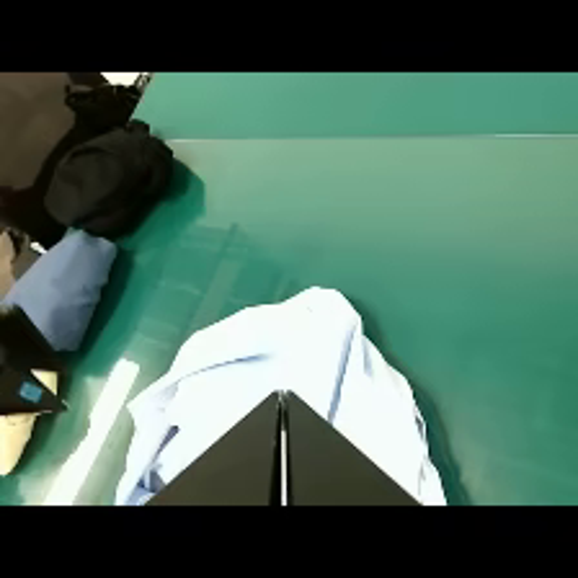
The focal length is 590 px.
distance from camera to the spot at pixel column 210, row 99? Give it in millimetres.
About 965 mm.
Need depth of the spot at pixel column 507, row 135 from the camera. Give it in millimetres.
About 639 mm.
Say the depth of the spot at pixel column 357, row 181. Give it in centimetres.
About 72.3 cm.
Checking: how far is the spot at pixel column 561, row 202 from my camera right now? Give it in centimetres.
About 57.5 cm.
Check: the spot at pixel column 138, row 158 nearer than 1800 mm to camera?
Yes.
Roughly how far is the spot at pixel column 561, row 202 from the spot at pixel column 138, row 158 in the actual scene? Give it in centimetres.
About 56.9 cm.
